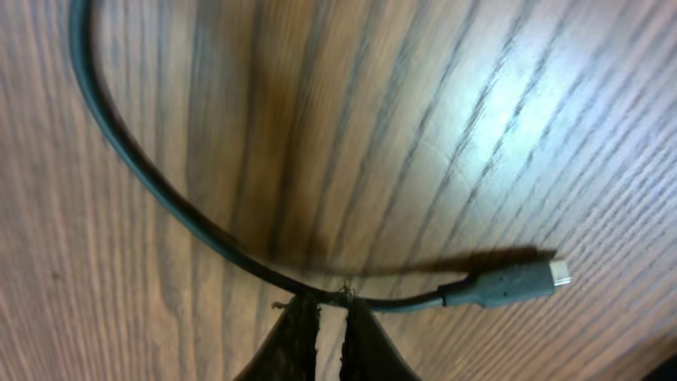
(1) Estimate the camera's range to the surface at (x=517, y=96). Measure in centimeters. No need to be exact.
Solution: 8
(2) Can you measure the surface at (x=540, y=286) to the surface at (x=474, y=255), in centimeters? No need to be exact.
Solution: 2
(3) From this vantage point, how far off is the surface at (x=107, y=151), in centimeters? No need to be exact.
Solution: 8
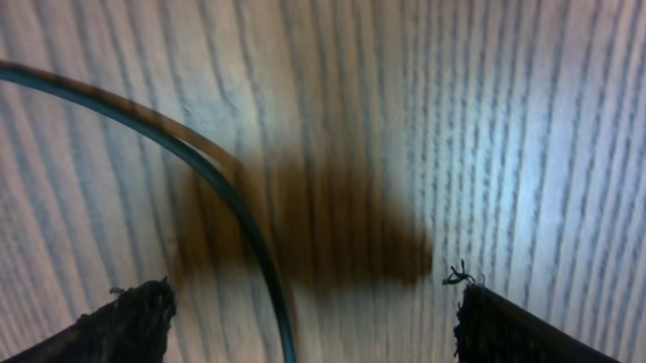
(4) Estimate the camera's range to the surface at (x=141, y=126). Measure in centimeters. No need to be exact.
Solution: 9
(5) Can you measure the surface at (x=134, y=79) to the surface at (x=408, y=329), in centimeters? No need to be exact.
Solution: 12
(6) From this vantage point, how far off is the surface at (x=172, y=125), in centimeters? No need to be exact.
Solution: 9
